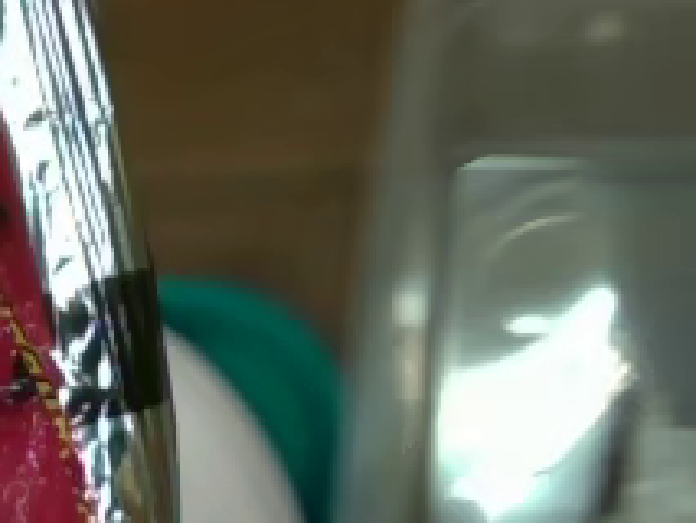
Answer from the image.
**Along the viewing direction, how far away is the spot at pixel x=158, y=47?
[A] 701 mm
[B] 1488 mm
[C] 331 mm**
C

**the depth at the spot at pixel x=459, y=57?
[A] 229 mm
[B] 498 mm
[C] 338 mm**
A

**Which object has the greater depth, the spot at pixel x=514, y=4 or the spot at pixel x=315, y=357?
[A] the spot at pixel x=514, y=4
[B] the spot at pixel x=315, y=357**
B

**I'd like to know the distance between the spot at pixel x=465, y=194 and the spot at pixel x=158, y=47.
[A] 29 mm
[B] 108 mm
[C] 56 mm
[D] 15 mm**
B

